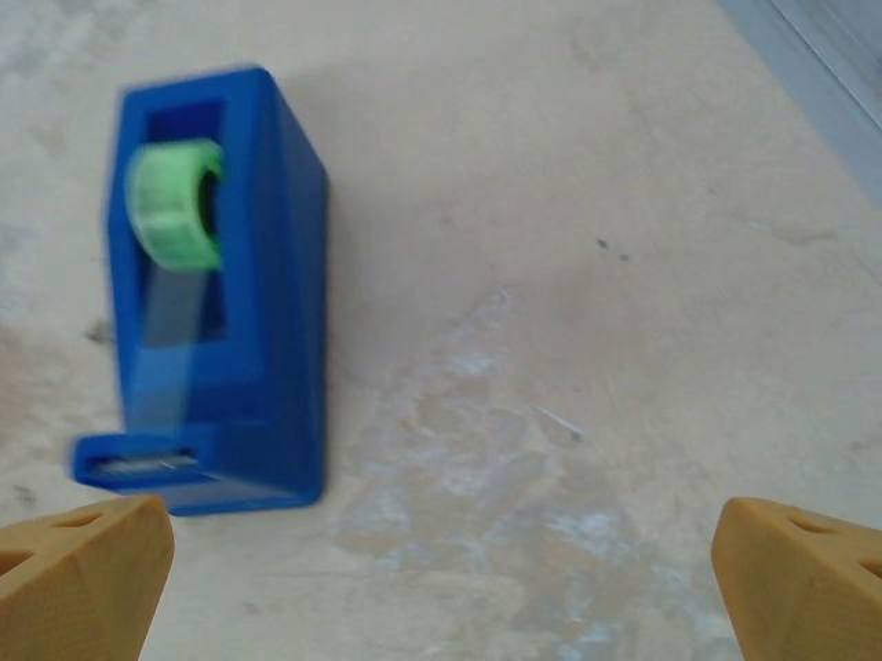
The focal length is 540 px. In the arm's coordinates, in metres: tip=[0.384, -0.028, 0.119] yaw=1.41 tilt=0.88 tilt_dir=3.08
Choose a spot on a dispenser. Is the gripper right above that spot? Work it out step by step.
Dispenser: at (221, 289)
Spot straight below the gripper: (481, 542)
Offset right in the image ≈ -0.078 m
Offset up in the image ≈ 0.074 m
Image right, in the arm's axes = (cos(yaw), sin(yaw)) = (cos(1.41), sin(1.41)) = (0.160, 0.987)
Image up, in the arm's axes = (-sin(yaw), cos(yaw)) = (-0.987, 0.160)
Move = offset right × image right + offset up × image up = -0.078 × (0.160, 0.987) + 0.074 × (-0.987, 0.160) = (-0.086, -0.065) m
Target = tip + move = (0.384, -0.028) + (-0.086, -0.065) = (0.298, -0.093) m
Distance to move = √((-0.086)² + (-0.065)²) = 0.108 m
Lined up (within 0.02 m)? 0.108 ≥ 0.02, so no
